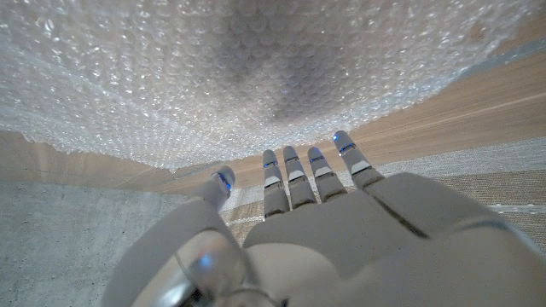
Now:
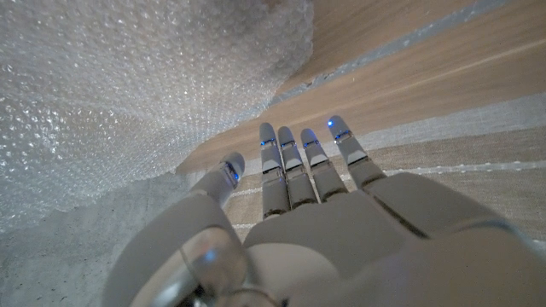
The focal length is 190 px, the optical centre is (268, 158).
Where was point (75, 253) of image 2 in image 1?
[83, 276]
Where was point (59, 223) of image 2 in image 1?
[71, 244]
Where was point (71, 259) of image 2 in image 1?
[78, 283]
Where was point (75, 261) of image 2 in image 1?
[82, 285]
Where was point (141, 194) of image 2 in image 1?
[152, 216]
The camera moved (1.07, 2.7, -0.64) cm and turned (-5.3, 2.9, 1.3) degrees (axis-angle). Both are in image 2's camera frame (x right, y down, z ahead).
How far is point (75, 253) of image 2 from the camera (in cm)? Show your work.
Match in image 1: (83, 276)
Lens distortion: small, but non-square pixels can throw off triangulation
Estimated depth ≈ 71.2 cm
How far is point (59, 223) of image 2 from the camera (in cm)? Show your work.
Match in image 1: (71, 244)
Lens distortion: small, but non-square pixels can throw off triangulation
Estimated depth ≈ 70.7 cm
